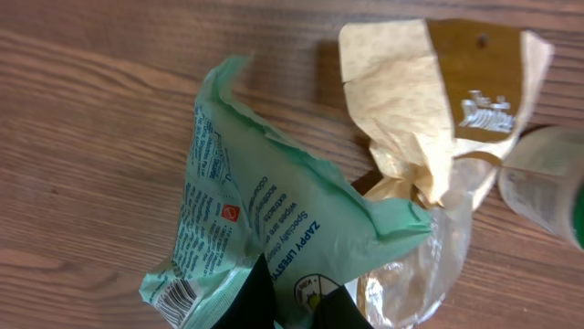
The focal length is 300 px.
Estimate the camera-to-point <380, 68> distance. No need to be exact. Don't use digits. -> Fifteen centimetres
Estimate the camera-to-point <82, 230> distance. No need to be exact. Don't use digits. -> Twenty-three centimetres
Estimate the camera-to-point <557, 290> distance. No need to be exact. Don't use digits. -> Twenty-four centimetres
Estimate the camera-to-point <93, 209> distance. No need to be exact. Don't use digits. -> Twenty-two centimetres
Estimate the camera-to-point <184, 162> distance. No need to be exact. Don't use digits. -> Twenty-one centimetres
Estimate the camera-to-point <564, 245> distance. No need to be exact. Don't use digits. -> Twenty-two centimetres
